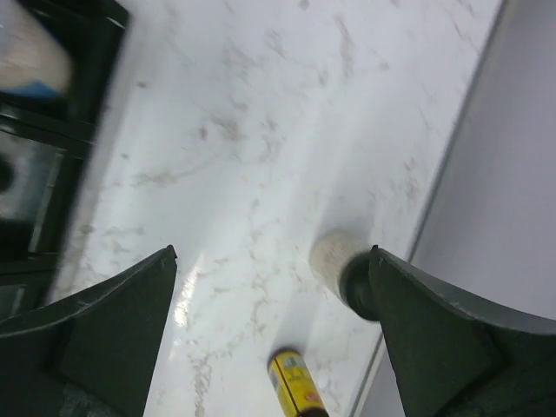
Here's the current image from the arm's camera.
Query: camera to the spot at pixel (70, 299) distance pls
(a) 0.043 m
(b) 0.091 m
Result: (b)
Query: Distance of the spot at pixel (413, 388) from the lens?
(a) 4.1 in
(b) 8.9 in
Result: (a)
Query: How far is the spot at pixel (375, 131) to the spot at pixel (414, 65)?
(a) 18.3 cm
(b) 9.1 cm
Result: (b)
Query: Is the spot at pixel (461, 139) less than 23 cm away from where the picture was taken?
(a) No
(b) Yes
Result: (a)
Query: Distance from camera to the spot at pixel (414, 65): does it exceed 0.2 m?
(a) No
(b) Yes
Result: (b)
